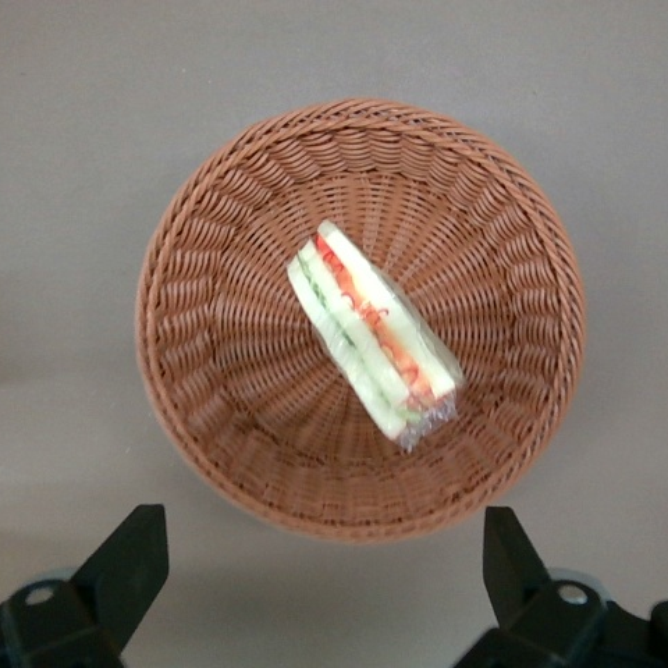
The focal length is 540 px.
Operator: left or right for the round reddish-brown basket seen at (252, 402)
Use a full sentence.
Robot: The lateral correction needed for the round reddish-brown basket is to the left.
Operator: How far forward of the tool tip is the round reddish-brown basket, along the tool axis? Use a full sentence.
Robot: Projected onto the approach axis, the distance from the fingertips to the round reddish-brown basket comes to 24.1 cm.
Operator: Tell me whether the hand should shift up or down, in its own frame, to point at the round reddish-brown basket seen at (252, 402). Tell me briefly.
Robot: Shift down.
